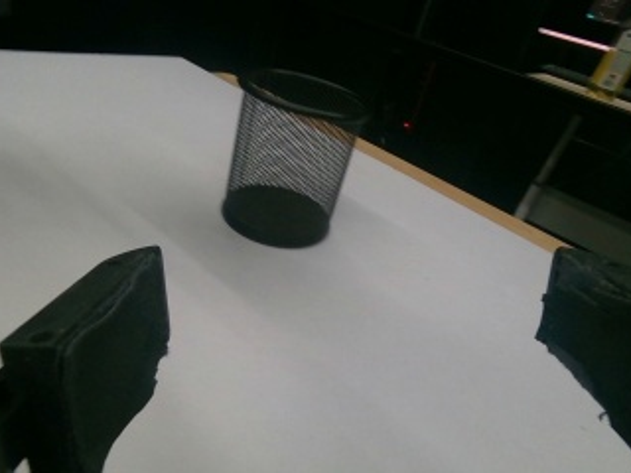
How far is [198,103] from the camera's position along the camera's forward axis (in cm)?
50.4

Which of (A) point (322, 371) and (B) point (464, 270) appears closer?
(A) point (322, 371)

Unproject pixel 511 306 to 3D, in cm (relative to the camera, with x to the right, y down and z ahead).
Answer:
(14.2, 5.1, 30.8)

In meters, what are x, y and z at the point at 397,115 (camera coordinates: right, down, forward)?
(0.389, -0.576, 2.035)

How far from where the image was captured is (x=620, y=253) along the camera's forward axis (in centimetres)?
149.0

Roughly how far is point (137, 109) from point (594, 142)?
1565mm

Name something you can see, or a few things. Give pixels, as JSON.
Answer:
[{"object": "empty mesh cup", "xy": [292, 156]}]

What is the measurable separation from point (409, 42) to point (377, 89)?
418mm

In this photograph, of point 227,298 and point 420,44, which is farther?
point 420,44

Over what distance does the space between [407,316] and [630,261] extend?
1.594m

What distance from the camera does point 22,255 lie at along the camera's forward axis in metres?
0.229

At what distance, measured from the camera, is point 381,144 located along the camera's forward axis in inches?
80.70

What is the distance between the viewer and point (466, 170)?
1.724 meters

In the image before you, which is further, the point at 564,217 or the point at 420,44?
the point at 564,217

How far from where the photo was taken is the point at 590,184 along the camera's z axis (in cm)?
154.6

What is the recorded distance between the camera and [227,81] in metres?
0.664

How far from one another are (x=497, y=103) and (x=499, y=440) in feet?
5.322

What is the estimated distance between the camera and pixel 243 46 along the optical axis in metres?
1.449
